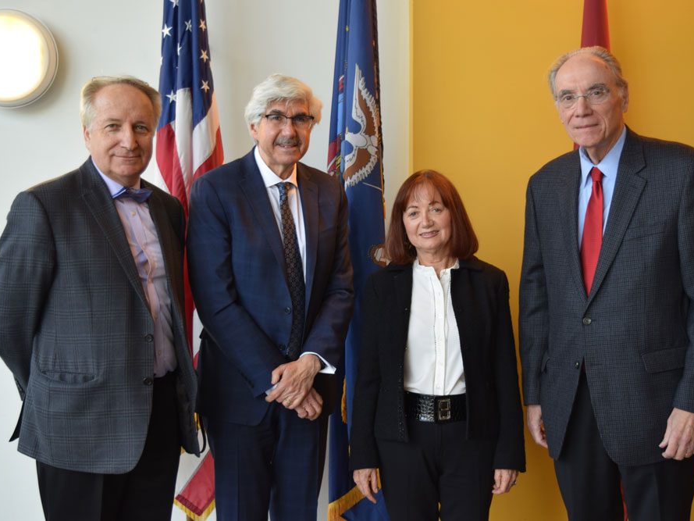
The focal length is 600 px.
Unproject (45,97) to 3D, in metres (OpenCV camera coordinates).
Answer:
(-1.41, -0.76, 2.84)

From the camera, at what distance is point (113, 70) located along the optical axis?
289cm

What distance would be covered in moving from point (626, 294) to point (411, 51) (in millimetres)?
1719

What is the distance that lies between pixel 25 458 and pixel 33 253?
1.77 metres

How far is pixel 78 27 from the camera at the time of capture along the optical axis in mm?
2851

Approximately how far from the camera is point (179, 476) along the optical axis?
2.92 metres

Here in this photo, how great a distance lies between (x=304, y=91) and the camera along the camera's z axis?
2012mm

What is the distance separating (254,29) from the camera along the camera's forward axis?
2.96 metres

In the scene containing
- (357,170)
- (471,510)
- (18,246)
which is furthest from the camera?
(357,170)

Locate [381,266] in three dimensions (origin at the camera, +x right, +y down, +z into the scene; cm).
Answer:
(15, 3, 261)

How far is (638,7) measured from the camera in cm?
284

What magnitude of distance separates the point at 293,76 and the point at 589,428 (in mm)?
2108

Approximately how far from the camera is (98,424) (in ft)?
5.29

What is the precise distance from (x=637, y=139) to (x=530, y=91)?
1.17 metres

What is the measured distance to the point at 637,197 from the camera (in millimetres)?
1709

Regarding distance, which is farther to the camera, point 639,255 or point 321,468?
point 321,468

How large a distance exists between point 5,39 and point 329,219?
5.93 feet

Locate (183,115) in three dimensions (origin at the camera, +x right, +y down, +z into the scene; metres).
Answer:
(-0.71, -0.64, 2.65)

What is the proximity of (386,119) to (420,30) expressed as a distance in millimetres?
453

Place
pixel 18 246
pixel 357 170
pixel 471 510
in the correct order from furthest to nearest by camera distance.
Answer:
pixel 357 170 → pixel 471 510 → pixel 18 246

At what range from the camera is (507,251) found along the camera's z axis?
292cm

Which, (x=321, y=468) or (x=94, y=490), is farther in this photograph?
(x=321, y=468)

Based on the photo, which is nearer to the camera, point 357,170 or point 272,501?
point 272,501
